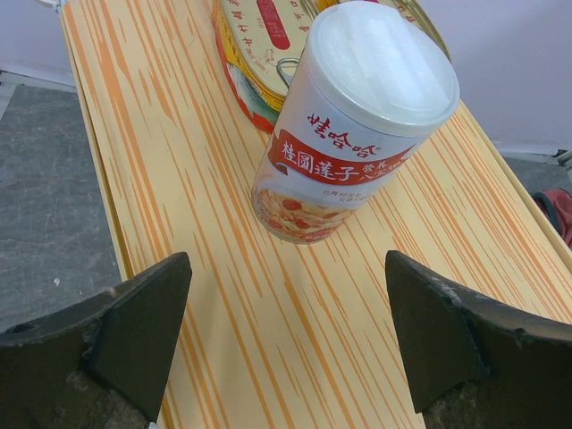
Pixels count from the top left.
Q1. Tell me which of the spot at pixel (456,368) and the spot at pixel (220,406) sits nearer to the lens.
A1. The spot at pixel (456,368)

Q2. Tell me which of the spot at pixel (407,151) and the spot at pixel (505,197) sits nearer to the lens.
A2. The spot at pixel (407,151)

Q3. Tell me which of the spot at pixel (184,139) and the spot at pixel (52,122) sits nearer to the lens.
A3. The spot at pixel (184,139)

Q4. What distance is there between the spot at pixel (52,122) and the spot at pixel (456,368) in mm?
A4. About 667 mm

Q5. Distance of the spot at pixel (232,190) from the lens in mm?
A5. About 226 mm

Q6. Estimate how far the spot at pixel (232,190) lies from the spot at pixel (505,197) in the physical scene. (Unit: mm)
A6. About 223 mm

